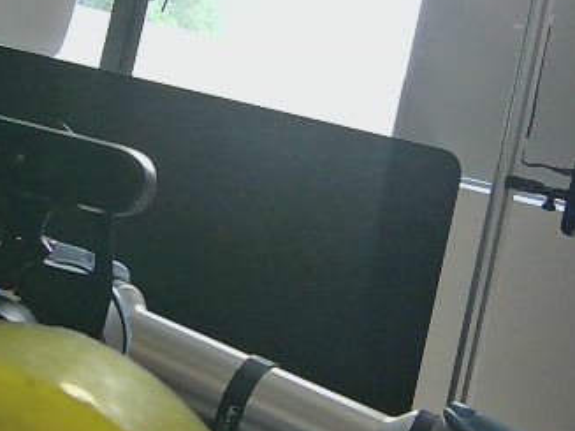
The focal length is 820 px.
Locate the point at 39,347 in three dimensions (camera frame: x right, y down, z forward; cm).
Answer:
(-4.3, 2.3, 14.1)

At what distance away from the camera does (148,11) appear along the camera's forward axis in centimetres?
264.2

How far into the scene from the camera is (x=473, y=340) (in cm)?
132.8

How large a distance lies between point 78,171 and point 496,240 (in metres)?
1.114

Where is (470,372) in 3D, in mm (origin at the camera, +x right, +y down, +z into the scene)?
(282, 241, 1335)

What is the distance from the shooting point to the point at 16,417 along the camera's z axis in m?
0.121

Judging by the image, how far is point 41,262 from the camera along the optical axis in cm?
30.8

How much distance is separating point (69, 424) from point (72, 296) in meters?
0.197

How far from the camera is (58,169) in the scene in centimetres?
28.9

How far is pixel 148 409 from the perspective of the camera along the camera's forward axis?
145 millimetres

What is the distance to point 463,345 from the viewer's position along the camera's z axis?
1332mm

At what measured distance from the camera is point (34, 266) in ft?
1.006

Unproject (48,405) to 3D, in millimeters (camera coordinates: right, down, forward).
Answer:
(-36, 28, 122)

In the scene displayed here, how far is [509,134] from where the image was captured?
1327 millimetres
